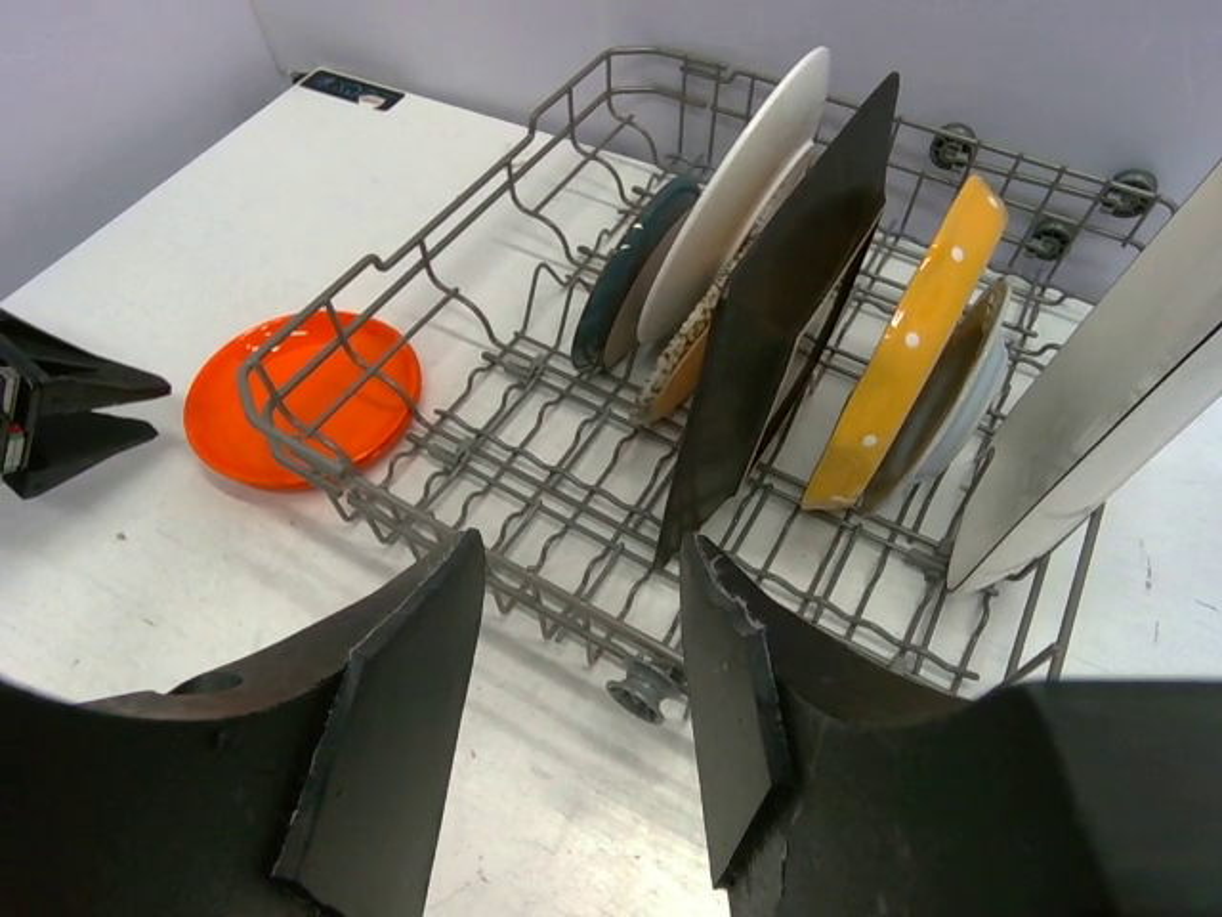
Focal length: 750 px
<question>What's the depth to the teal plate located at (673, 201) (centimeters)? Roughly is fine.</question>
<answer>43 cm</answer>
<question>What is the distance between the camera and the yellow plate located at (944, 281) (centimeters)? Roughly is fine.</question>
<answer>32 cm</answer>
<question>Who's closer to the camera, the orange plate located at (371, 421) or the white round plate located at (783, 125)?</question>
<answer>the white round plate</answer>
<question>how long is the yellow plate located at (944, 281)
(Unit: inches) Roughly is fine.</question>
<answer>7 in</answer>
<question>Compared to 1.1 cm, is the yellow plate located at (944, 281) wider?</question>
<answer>yes</answer>
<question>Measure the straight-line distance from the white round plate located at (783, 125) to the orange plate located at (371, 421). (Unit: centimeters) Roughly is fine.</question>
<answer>31 cm</answer>
